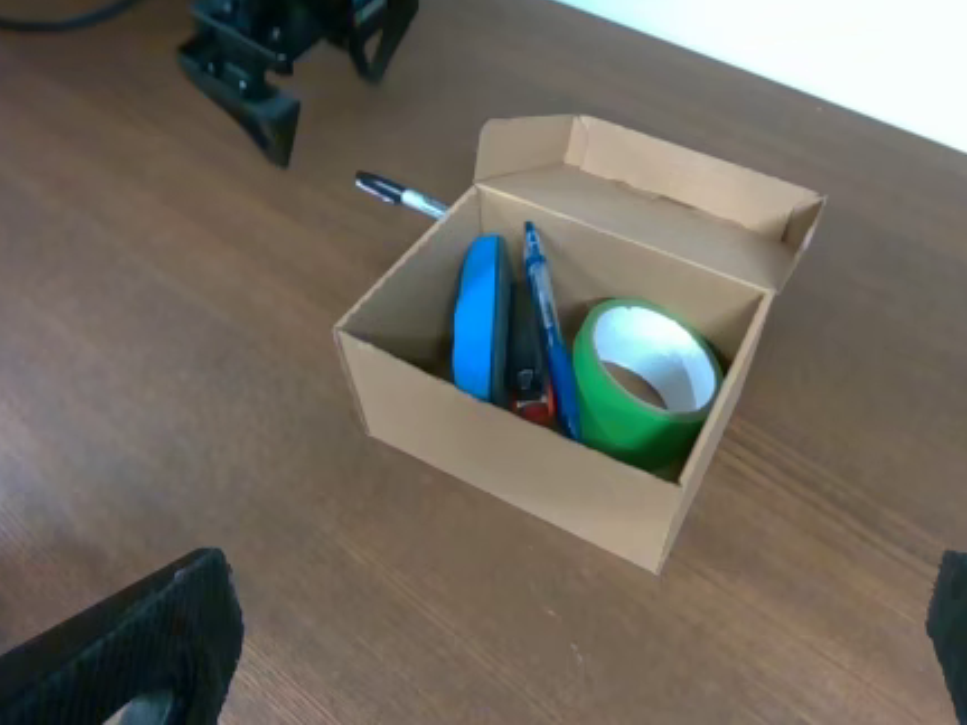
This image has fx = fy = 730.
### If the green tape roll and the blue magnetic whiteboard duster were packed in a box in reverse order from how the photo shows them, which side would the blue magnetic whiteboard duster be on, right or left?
right

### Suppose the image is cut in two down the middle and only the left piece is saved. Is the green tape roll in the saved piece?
no

